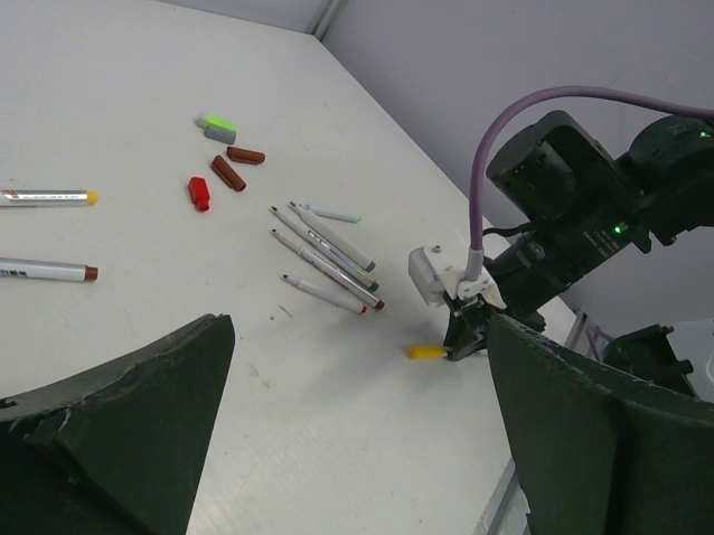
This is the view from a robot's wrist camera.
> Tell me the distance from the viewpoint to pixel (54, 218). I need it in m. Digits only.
0.307
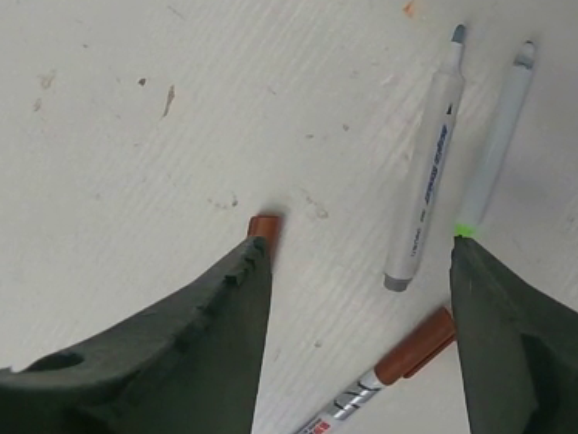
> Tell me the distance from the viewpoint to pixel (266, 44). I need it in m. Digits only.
0.265
